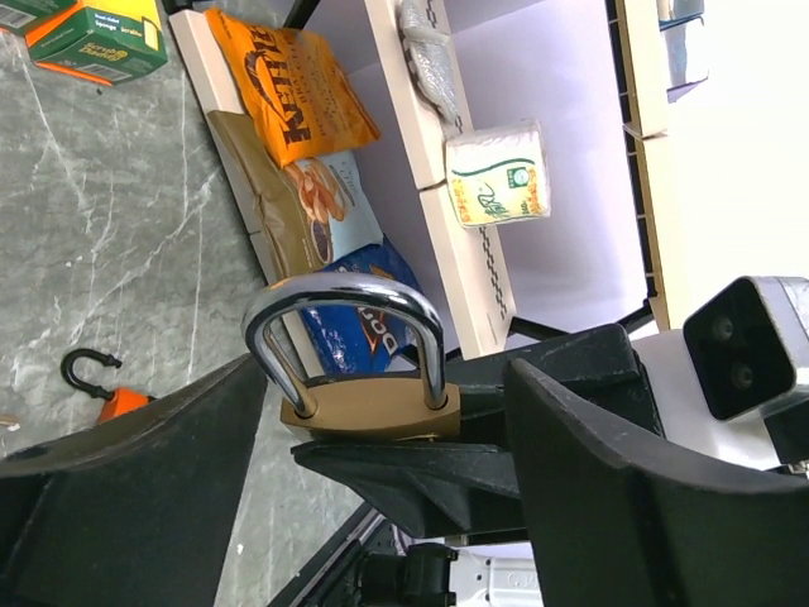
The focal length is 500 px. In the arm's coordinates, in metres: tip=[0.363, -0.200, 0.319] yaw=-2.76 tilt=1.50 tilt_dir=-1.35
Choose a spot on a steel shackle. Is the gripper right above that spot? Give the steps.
Steel shackle: pixel (355, 290)
Where the gripper would land: (313, 377)
Offset right in the picture ≈ -0.048 m, after correcting for the viewing angle (in raw pixels, the point is right of the landing spot)
Offset up in the picture ≈ -0.005 m, after correcting for the viewing angle (in raw pixels, the point is above the landing spot)
Picture right, in the arm's axes = (cos(yaw), sin(yaw)) = (cos(-2.76), sin(-2.76)) = (-0.928, -0.372)
Picture up, in the arm's axes = (-sin(yaw), cos(yaw)) = (0.372, -0.928)
Move = offset right × picture right + offset up × picture up = -0.048 × (-0.928, -0.372) + (-0.005) × (0.372, -0.928) = (0.043, 0.022) m
Goal = tip + move = (0.363, -0.200) + (0.043, 0.022) = (0.406, -0.178) m
Distance to move = √(0.043² + 0.022²) = 0.048 m
Lined up (within 0.02 m)? 0.048 ≥ 0.02, so no
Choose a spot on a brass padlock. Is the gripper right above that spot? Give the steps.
Brass padlock: pixel (372, 407)
Where the gripper would land: (313, 377)
Offset right in the picture ≈ 0.009 m
Offset up in the picture ≈ -0.009 m
Picture right, in the arm's axes = (cos(yaw), sin(yaw)) = (cos(-2.76), sin(-2.76)) = (-0.928, -0.372)
Picture up, in the arm's axes = (-sin(yaw), cos(yaw)) = (0.372, -0.928)
Move = offset right × picture right + offset up × picture up = 0.009 × (-0.928, -0.372) + (-0.009) × (0.372, -0.928) = (-0.012, 0.005) m
Goal = tip + move = (0.363, -0.200) + (-0.012, 0.005) = (0.351, -0.195) m
Distance to move = √((-0.012)² + 0.005²) = 0.013 m
Lined up (within 0.02 m)? 0.013 < 0.02, so yes
